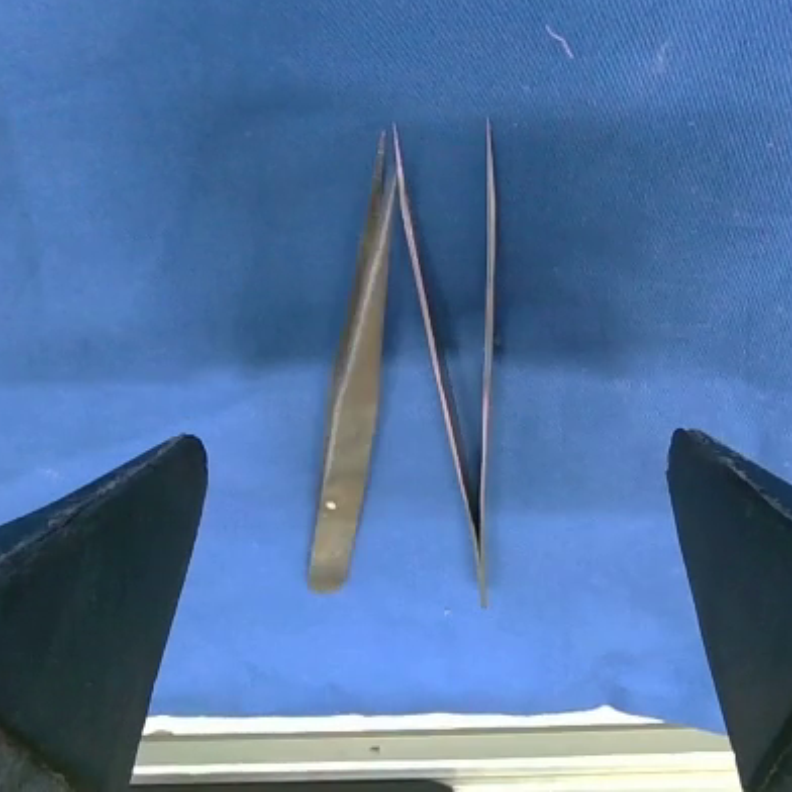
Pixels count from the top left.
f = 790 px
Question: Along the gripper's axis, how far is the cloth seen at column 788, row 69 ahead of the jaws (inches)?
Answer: 1.3 in in the pointing direction.

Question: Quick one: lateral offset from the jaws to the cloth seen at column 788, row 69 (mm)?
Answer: 58 mm right.

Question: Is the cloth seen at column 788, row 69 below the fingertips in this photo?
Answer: No.

